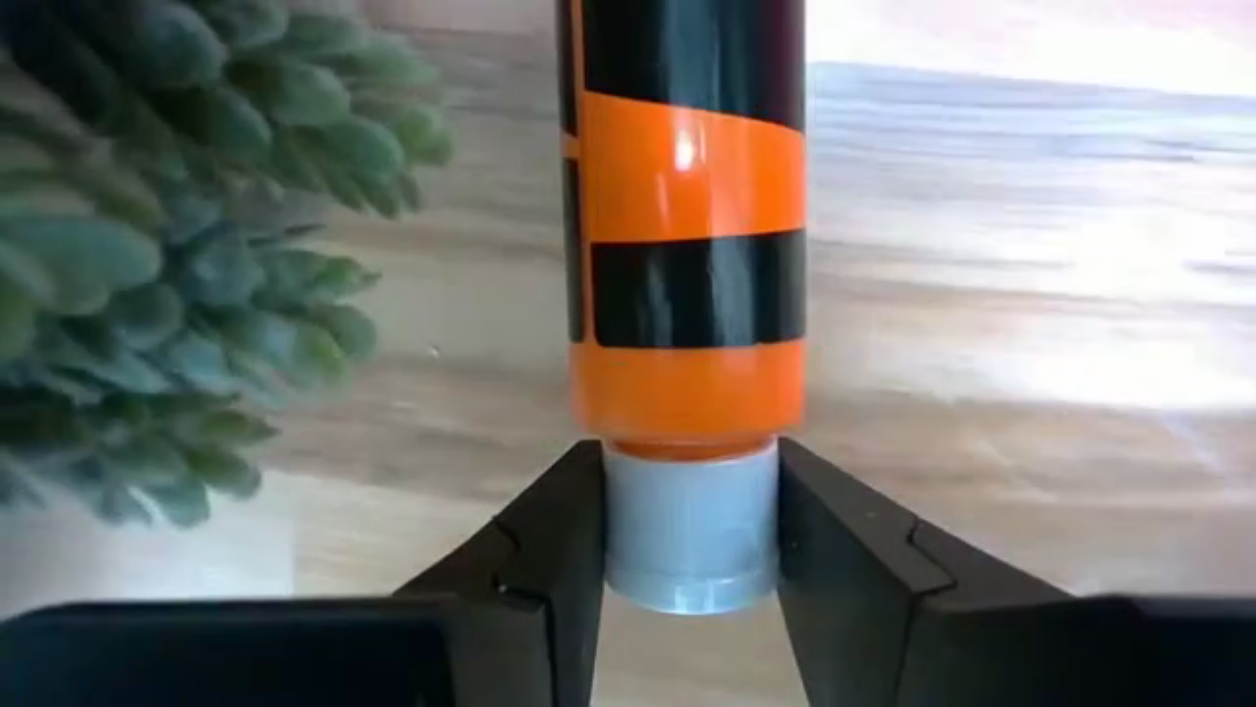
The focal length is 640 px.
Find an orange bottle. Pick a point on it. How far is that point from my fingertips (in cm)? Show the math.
Where the fingertips would meet: pixel (691, 470), depth ≈ 11.0 cm
Orange bottle: pixel (681, 67), depth ≈ 7.5 cm
Forward = object depth − fingertip depth = 7.5 − 11.0 = -3.5 cm
Right of the fingertips ≈ -0.4 cm
Down from the fingertips ≈ -5.4 cm
Distance = √(forward² + right² + down²) = √((-3.5)² + (-0.4)² + (-5.4)²) = 6.4 cm
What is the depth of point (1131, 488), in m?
0.118
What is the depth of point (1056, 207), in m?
0.108
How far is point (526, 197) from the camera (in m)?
0.118
